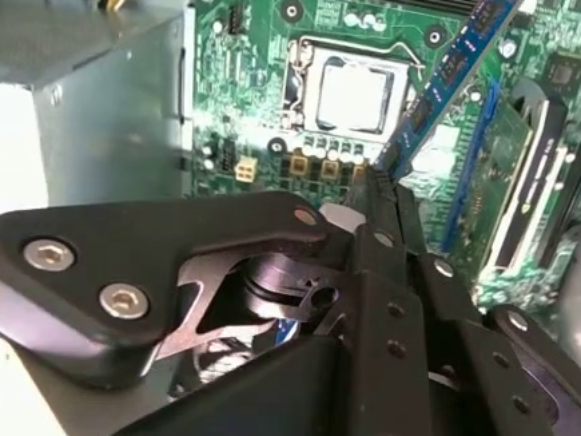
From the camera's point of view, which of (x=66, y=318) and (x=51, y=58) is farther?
(x=51, y=58)

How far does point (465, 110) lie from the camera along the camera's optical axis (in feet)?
0.942

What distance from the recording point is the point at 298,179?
32.0cm

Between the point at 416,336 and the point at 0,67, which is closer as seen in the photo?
the point at 416,336

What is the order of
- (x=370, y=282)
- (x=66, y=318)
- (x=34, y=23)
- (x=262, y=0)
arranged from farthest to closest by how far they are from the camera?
(x=262, y=0) → (x=34, y=23) → (x=370, y=282) → (x=66, y=318)

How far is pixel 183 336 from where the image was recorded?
0.100 m

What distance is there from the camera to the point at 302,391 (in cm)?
7.8

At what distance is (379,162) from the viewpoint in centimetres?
18.3

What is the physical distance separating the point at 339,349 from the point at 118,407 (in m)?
0.035

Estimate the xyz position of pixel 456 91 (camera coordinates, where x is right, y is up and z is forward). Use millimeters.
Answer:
(54, 41, 170)

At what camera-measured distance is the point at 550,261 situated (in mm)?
323

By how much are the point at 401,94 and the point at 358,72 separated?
0.026 metres

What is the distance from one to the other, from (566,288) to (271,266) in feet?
0.932

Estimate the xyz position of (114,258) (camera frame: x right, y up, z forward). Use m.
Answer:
(-0.027, -0.006, 0.083)

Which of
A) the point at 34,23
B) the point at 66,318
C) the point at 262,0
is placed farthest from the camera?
the point at 262,0

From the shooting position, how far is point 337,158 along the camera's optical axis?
308 mm

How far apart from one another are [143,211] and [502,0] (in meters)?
0.133

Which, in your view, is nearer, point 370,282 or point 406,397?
point 406,397

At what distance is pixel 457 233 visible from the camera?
0.299m

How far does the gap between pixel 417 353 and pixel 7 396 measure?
62 mm

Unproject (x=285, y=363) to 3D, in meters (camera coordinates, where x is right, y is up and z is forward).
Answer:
(-0.001, -0.022, 0.082)

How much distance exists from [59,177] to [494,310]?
0.478ft

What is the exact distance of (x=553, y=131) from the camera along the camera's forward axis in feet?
0.717
